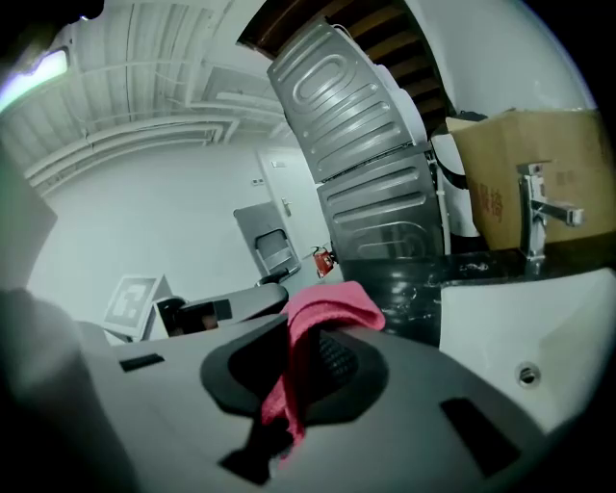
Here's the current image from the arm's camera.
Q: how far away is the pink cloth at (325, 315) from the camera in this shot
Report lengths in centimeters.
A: Somewhere near 8.3 cm.
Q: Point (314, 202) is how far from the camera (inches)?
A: Depth: 113.2 in.
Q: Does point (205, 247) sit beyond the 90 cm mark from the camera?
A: yep
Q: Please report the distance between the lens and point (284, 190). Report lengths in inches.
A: Depth: 95.6 in.
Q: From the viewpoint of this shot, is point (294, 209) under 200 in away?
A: yep
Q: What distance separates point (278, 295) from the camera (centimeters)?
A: It's 14.0 cm away.
